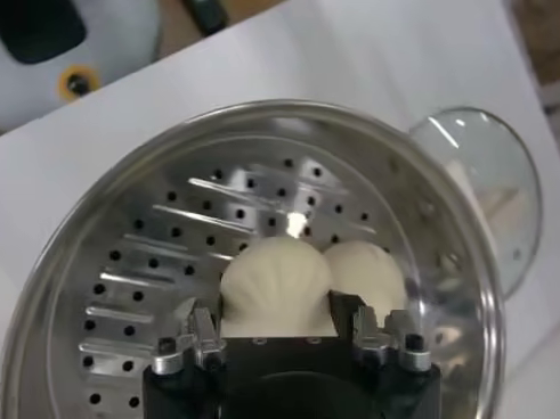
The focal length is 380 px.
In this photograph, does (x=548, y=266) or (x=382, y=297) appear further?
(x=548, y=266)

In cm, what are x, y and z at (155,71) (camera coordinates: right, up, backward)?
(-13.3, 14.7, -39.5)

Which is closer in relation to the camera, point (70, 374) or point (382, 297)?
point (70, 374)

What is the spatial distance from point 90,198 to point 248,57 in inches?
12.73

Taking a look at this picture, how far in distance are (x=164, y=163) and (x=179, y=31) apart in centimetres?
103.9

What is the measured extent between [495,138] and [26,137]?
59.9 cm

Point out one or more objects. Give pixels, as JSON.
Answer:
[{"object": "baozi", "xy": [277, 286]}]

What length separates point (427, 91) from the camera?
526 millimetres

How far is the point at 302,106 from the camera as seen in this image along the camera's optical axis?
20.9 cm

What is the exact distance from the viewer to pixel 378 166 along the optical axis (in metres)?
0.28

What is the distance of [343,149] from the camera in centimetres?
28.1

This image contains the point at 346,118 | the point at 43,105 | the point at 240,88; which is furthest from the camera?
the point at 43,105

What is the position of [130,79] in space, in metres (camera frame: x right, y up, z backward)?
(-0.156, 0.136, -0.385)

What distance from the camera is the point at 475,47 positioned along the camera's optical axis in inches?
21.91

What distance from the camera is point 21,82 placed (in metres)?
0.76

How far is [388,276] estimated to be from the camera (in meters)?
0.27

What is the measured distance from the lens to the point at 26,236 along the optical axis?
0.34 m

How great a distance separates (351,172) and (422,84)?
29.8 centimetres
